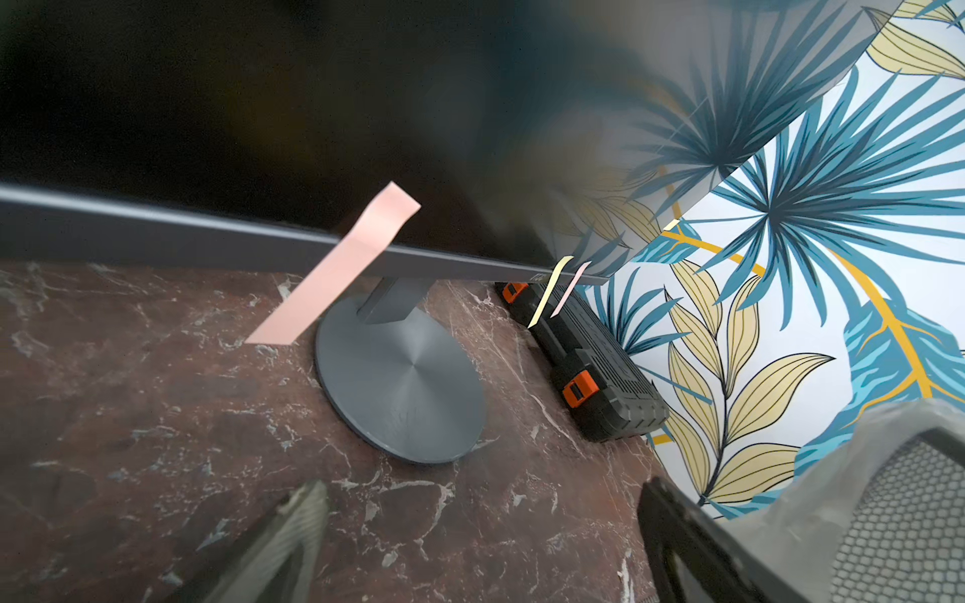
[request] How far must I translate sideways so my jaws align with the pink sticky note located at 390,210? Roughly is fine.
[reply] Left 3 centimetres.
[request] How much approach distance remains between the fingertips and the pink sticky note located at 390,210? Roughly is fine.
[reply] 6 centimetres.
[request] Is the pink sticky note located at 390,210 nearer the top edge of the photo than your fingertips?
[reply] Yes.
